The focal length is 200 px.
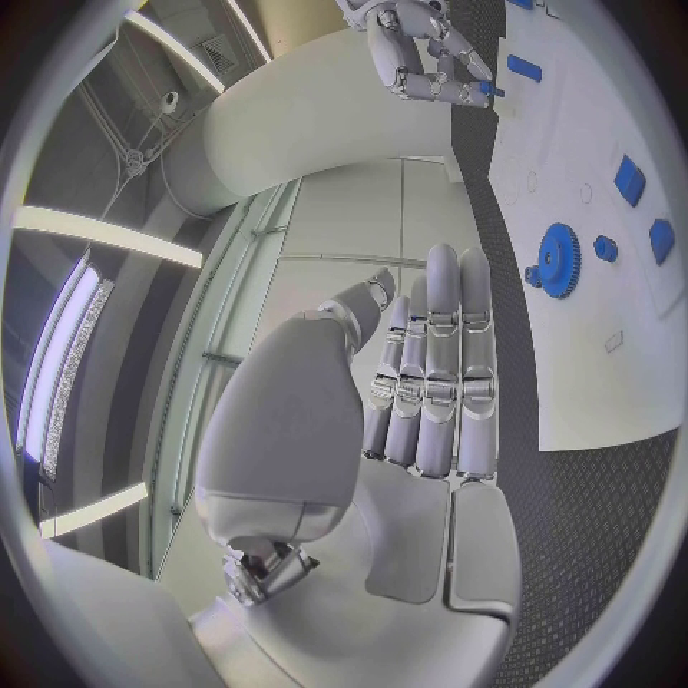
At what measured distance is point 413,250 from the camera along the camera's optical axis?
1088 mm

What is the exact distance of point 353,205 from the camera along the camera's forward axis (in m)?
1.256

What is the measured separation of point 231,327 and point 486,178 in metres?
1.678

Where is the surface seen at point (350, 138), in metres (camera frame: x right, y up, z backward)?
(0.019, 1.042, -0.961)

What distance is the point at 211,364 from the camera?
1282 mm

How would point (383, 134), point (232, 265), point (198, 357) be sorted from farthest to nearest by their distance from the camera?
point (232, 265), point (198, 357), point (383, 134)

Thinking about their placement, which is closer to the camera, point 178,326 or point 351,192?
point 178,326

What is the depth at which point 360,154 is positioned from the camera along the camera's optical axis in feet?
3.506

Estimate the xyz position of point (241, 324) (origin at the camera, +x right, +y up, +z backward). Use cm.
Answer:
(-84.1, 13.7, -141.6)

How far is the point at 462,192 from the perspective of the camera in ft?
3.786

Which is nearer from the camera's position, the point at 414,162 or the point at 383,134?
the point at 383,134

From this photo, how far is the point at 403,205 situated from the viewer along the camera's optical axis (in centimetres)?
119.0

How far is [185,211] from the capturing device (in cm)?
126.1

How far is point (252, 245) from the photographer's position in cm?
173.3

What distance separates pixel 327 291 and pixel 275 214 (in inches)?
54.48

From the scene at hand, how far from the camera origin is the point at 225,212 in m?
1.459

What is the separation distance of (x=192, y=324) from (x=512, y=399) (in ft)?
5.662

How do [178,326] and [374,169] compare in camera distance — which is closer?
[178,326]

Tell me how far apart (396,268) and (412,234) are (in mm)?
250

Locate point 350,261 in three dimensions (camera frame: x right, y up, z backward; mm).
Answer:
(19, 405, -1126)

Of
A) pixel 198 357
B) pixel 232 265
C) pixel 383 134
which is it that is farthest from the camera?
pixel 232 265

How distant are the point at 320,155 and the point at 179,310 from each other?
1.290m

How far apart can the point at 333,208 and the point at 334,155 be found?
0.308m
